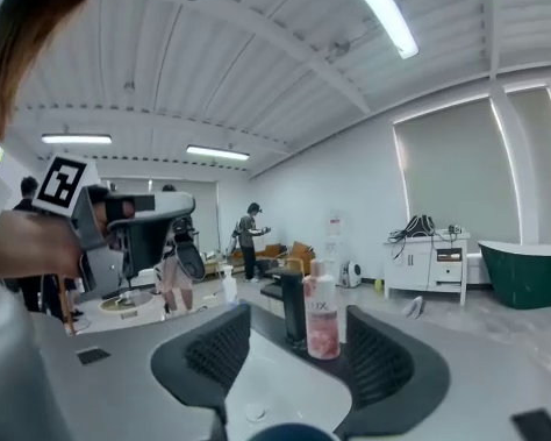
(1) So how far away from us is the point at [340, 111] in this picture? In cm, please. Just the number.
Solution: 292.3
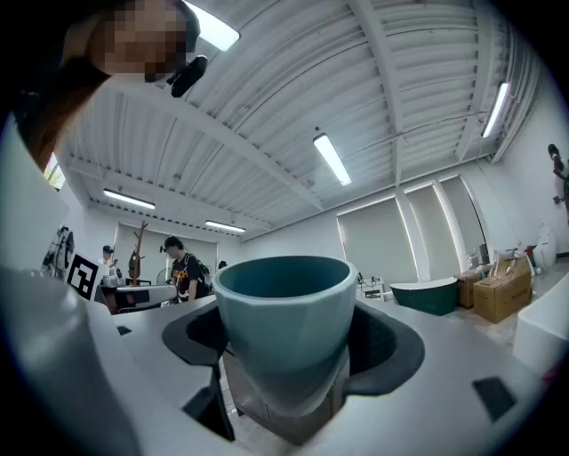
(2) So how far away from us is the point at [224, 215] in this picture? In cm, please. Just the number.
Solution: 379.4
